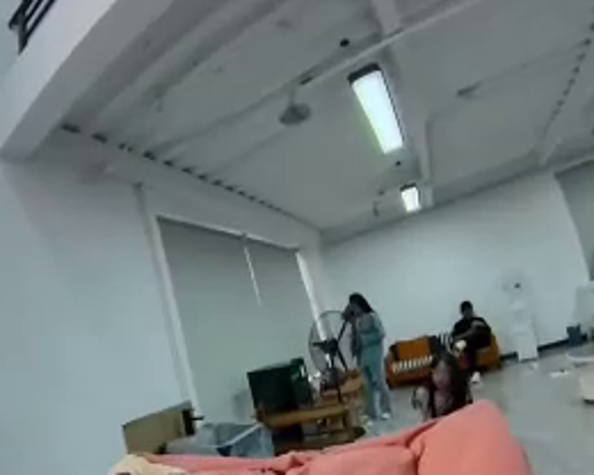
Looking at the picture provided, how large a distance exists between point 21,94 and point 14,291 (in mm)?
1190

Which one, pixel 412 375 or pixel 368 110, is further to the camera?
pixel 412 375

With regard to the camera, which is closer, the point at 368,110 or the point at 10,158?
the point at 10,158

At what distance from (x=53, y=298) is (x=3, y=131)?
1.13m

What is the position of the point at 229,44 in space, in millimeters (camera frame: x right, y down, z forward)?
(-349, -1251, 2167)

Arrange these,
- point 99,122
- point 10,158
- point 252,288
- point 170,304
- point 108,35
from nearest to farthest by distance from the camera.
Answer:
point 108,35 < point 10,158 < point 99,122 < point 170,304 < point 252,288

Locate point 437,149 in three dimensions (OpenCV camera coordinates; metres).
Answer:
(1.894, -1.171, 4.942)

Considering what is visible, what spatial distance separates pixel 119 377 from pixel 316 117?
110.32 inches

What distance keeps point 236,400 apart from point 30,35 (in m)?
3.75

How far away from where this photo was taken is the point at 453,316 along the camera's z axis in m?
5.77

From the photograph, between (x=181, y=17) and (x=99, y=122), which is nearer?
(x=181, y=17)

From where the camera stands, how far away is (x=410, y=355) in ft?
20.76

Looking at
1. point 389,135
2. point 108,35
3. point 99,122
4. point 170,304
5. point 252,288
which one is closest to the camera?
point 108,35

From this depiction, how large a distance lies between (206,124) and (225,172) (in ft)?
3.02

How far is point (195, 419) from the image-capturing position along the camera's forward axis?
7.329ft

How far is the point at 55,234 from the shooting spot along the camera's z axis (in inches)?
73.30

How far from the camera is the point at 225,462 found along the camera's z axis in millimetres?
539

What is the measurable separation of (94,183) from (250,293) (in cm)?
244.3

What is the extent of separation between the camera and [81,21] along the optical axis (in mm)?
1378

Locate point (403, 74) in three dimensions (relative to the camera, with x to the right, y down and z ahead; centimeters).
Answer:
(96.8, -139.1, 313.4)

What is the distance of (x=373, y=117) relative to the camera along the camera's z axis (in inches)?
112.26

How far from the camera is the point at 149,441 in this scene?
6.254 ft

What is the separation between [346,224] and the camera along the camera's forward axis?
6349 millimetres
